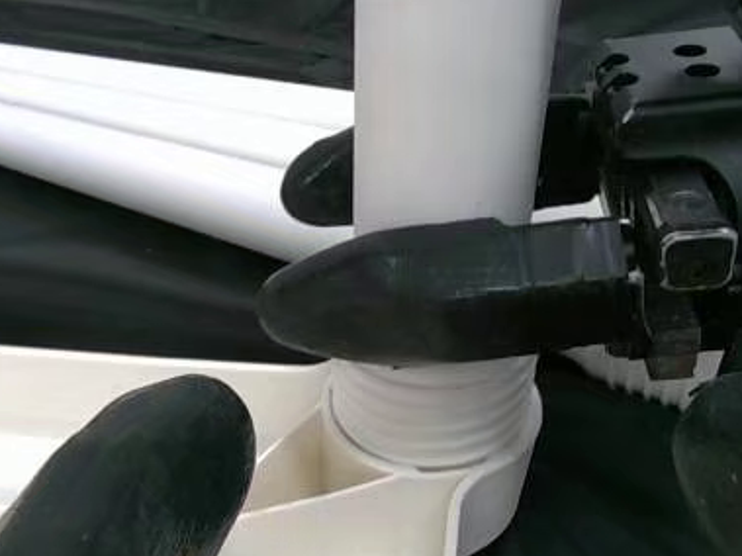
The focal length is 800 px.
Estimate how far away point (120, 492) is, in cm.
7.0
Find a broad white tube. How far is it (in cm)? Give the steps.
Position in the image: (212, 192)
Edges: (106, 200), (128, 133)
Size in the image = √((128 - 106)² + (200 - 133)²) = 71 px
Actual size ≈ 3.0 cm
Depth = focal length × actual size / size in the image = 800 × 3.0 / 71 = 33.8 cm
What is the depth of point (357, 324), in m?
0.149
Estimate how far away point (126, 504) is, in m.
0.069
